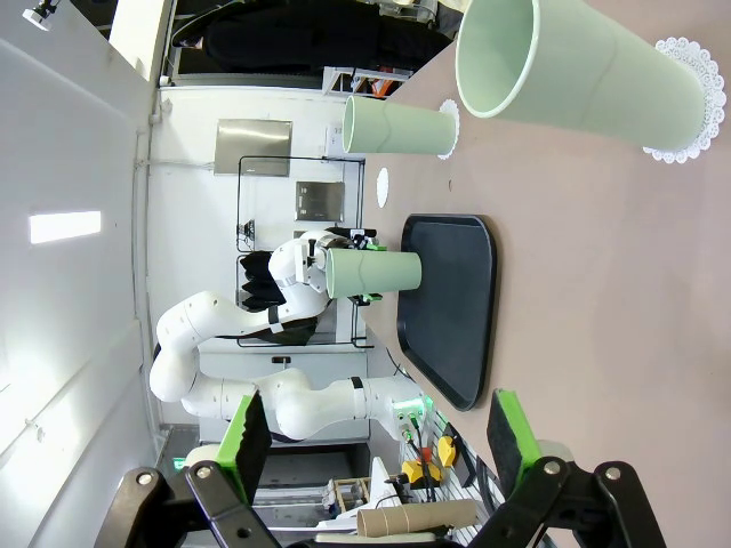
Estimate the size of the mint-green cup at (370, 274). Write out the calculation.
Real size ≈ 16.6 cm
Opposite edges: (326, 274), (420, 274)
Apparent size = 420 - 326 = 94 px
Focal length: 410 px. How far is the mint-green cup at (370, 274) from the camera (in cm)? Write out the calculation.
Distance from the camera = focal length * real size / apparent size = 410 * 16.6 / 94 = 72.4 cm
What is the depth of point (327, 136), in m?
4.207
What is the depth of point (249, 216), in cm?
415.2
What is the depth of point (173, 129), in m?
3.767
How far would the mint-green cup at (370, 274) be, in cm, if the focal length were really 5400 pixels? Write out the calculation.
Distance from the camera = focal length * real size / apparent size = 5400 * 16.6 / 94 = 953.6 cm
